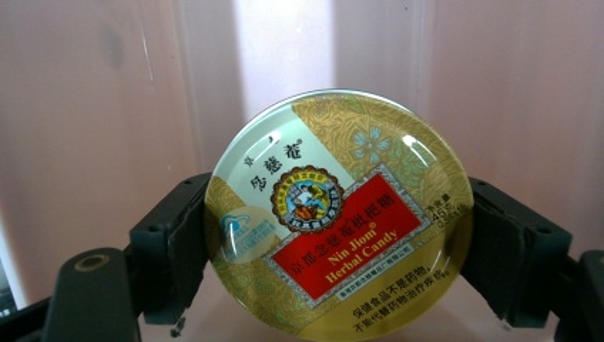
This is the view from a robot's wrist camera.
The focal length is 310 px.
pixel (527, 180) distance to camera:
207 millimeters
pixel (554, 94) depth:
191 millimeters
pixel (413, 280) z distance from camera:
75 millimeters
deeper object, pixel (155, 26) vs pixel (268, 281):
Pixel (155, 26)
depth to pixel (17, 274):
226 millimeters
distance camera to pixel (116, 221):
213 millimeters
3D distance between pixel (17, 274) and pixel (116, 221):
90 millimeters
